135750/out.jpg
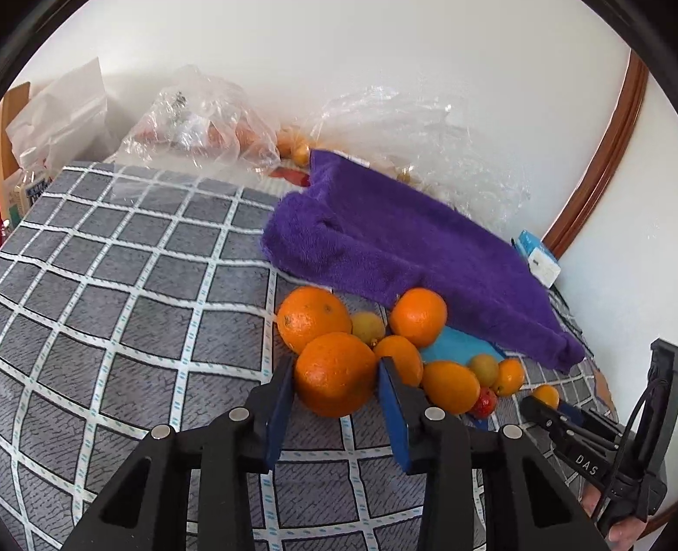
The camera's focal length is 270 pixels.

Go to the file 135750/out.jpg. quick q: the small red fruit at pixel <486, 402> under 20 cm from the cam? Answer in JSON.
{"result": true}
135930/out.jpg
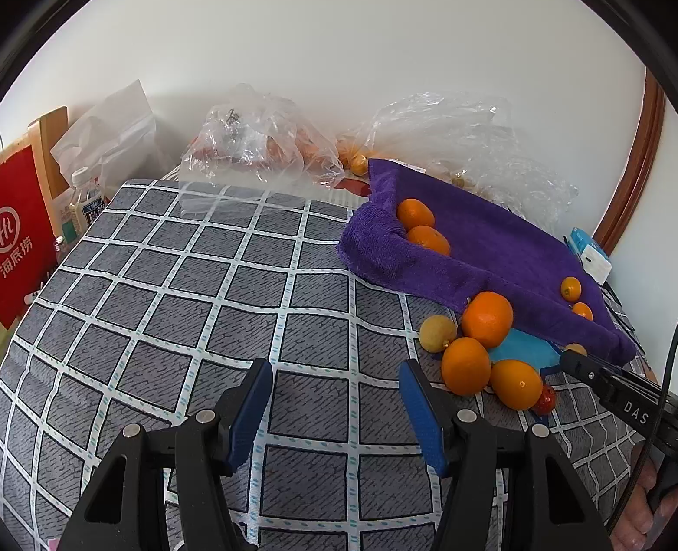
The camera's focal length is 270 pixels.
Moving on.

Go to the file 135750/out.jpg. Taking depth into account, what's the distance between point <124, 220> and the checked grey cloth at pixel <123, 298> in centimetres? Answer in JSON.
{"result_cm": 8.1}
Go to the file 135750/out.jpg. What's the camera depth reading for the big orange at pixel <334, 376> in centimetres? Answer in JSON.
{"result_cm": 9.9}
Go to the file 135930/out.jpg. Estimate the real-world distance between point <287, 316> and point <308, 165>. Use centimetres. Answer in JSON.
{"result_cm": 18.5}
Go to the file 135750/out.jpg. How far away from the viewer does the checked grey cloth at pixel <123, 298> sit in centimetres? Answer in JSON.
{"result_cm": 11.7}
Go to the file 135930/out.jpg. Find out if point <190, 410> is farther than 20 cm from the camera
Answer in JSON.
{"result": false}
